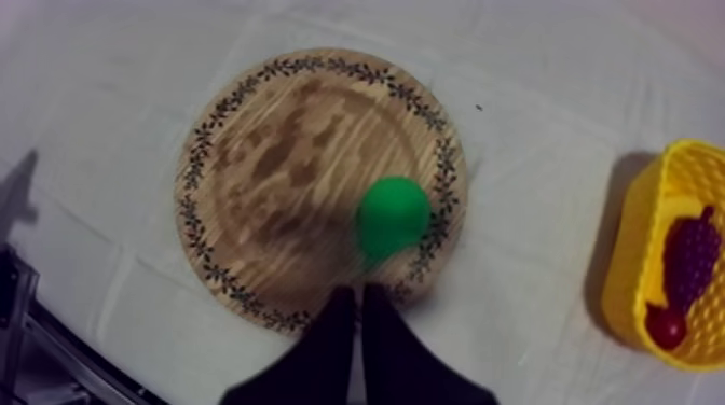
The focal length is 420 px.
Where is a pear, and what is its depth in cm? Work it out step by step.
Position in the image: (391, 215)
Opposite edges: (356, 236), (426, 196)
Size in the image = √((426 - 356)² + (236 - 196)²) = 81 px
Real size ≈ 7.2 cm
Depth = focal length × real size / size in the image = 420 × 7.2 / 81 = 37.3 cm
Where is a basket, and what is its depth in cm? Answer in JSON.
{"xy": [631, 253], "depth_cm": 32.8}
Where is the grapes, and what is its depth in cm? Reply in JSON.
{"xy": [691, 253], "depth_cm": 35.7}
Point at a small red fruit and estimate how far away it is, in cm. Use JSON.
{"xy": [666, 325], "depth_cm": 35.1}
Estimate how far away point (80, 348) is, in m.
0.388
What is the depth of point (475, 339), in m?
0.387
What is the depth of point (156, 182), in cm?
42.5
